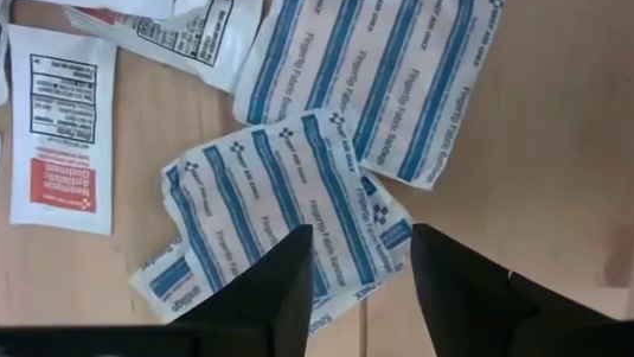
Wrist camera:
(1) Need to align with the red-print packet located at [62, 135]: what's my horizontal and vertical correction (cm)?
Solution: left by 9.5 cm; up by 2.7 cm
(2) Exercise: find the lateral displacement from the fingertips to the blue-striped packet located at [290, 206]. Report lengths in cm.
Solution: left by 2.4 cm
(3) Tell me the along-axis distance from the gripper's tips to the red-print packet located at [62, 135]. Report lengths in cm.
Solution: roughly 2.0 cm
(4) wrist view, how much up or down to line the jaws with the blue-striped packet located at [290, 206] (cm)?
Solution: up by 0.6 cm
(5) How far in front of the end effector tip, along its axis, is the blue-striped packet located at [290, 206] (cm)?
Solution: roughly 1.3 cm
